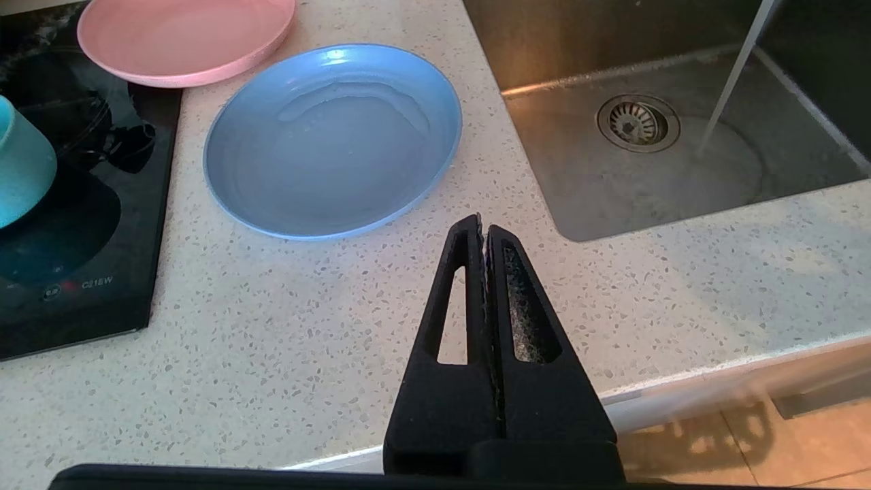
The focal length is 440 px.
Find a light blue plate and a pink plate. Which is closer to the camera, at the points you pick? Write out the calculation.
Light blue plate: at (334, 140), depth ≈ 37.4 cm
Pink plate: at (167, 43), depth ≈ 45.5 cm
Comparison: 37.4 < 45.5
Answer: light blue plate
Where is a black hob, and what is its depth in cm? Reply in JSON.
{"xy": [79, 249], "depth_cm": 32.9}
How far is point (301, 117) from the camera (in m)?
0.387
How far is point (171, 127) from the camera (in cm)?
39.1
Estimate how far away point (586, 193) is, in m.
0.617
